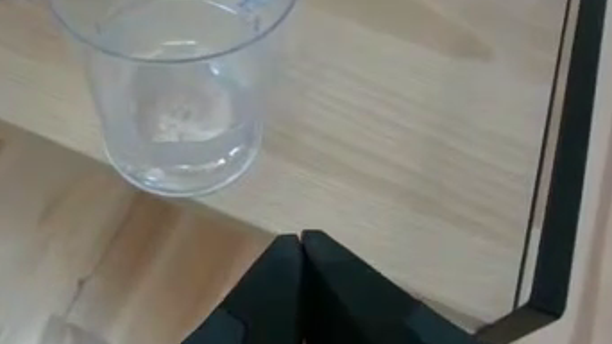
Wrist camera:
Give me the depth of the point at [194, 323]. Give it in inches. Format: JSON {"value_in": 13.5}
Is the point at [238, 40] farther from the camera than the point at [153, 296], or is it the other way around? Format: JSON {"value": "point at [153, 296]"}
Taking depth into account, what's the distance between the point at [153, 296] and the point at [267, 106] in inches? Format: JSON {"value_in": 6.4}
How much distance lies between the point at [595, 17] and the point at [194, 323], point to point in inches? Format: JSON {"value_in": 10.3}
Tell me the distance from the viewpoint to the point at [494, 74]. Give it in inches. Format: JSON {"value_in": 11.0}
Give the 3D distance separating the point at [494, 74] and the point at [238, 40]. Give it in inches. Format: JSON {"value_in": 4.7}
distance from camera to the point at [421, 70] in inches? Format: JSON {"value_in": 10.8}
